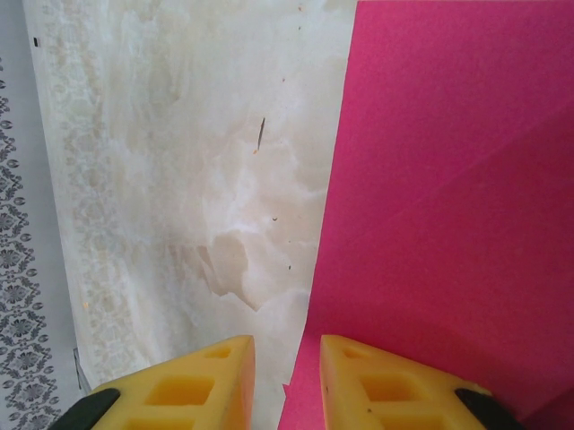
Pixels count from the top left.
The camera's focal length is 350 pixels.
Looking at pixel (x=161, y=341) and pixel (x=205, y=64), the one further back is pixel (x=161, y=341).
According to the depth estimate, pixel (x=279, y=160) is 10.4 centimeters from the camera.
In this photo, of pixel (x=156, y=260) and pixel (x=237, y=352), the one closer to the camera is pixel (x=237, y=352).
